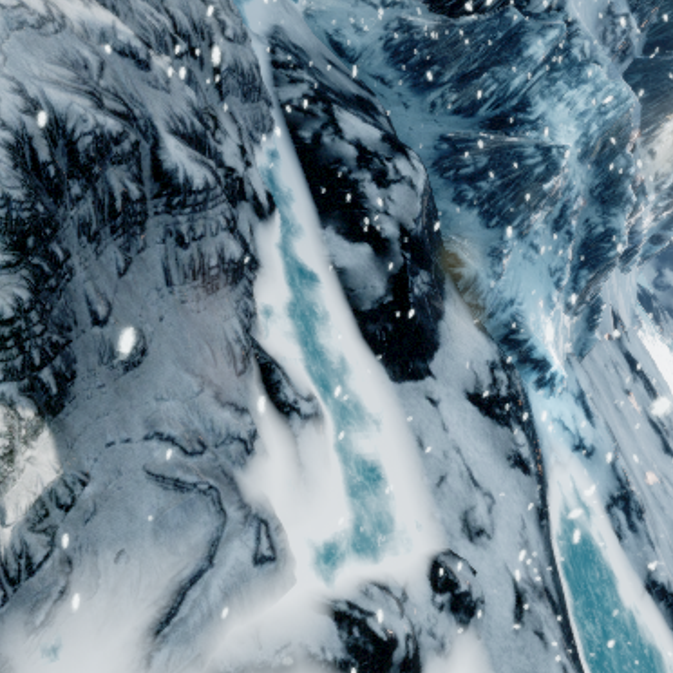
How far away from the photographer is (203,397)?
19.2ft

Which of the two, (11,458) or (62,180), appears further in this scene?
(62,180)

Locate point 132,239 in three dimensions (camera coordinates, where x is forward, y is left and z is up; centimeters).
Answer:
(533, 185, 90)

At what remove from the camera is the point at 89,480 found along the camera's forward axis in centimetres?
464

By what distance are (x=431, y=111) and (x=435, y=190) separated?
264cm

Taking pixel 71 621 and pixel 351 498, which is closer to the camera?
pixel 71 621

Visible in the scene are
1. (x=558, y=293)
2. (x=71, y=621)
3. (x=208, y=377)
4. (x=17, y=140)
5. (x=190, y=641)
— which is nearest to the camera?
(x=17, y=140)

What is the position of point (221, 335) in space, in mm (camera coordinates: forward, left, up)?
(6417, 1248, 29)

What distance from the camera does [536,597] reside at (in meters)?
9.04

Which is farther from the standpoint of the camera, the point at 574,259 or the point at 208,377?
the point at 574,259

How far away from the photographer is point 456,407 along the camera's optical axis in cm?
996

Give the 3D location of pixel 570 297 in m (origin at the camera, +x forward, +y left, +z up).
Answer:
(16.84, -6.96, 1.19)

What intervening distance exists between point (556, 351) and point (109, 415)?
1391cm

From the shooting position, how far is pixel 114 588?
4688 millimetres

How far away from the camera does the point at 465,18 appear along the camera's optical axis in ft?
47.9

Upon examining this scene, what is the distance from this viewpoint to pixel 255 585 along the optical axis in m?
5.63

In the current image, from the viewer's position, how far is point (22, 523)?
4135 mm

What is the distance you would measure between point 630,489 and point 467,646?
10211 mm

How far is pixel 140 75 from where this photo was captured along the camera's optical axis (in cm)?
566

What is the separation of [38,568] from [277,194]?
22.1ft

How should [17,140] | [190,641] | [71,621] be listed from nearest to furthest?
[17,140]
[71,621]
[190,641]

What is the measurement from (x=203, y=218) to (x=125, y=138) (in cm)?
124

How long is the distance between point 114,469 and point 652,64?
1172 inches
